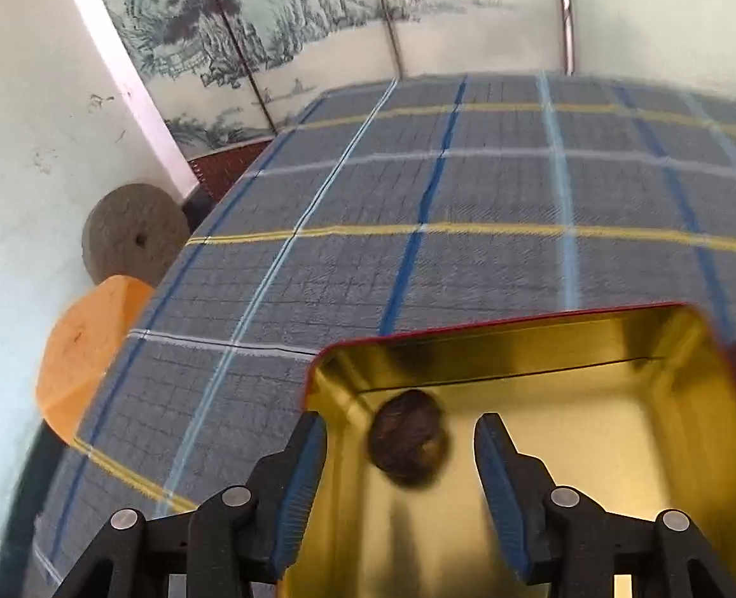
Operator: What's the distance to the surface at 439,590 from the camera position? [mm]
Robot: roughly 126 mm
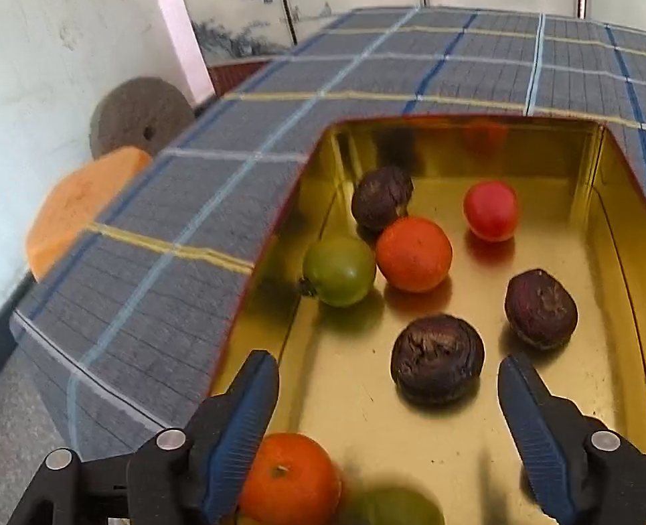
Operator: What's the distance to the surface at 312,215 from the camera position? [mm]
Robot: roughly 230 mm
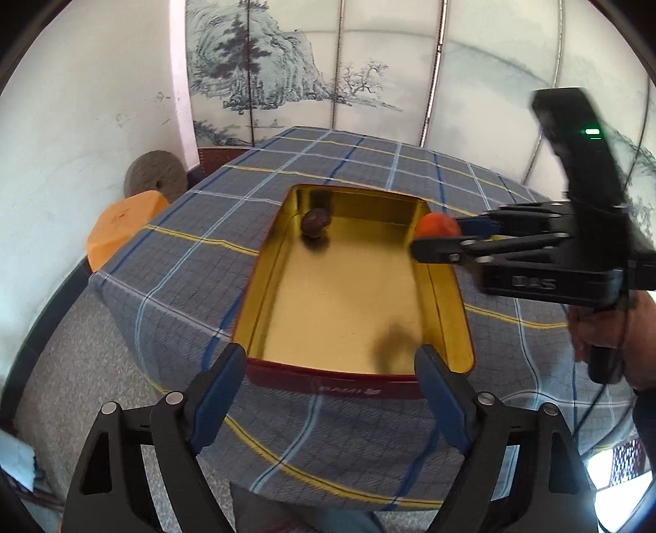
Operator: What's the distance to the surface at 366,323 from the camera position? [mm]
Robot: roughly 232 mm
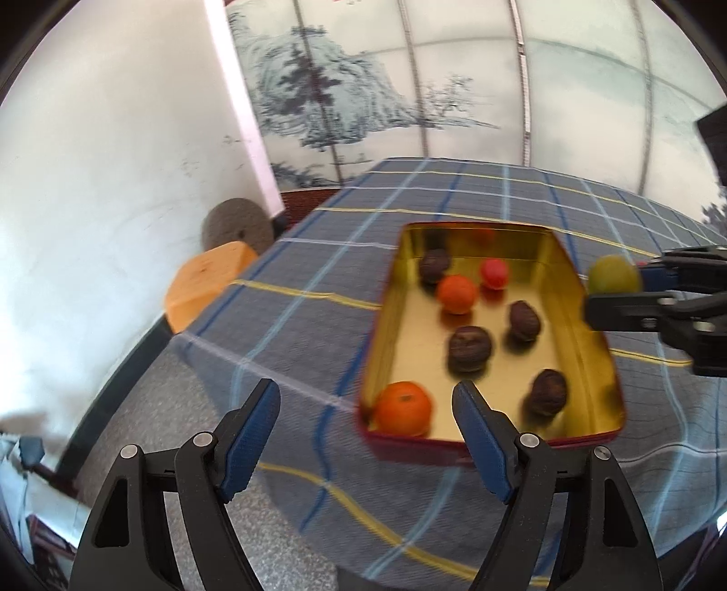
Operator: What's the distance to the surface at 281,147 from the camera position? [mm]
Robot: roughly 1404 mm
